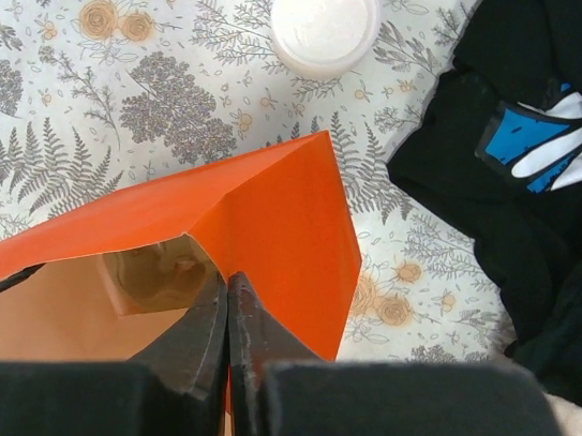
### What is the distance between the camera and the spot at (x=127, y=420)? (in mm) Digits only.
30

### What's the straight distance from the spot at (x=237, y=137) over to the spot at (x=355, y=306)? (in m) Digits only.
0.198

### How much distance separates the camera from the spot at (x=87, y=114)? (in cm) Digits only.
44.3

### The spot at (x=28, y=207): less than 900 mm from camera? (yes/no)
Yes

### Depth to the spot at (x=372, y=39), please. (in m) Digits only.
0.404

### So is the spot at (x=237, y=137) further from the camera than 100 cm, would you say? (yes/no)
No

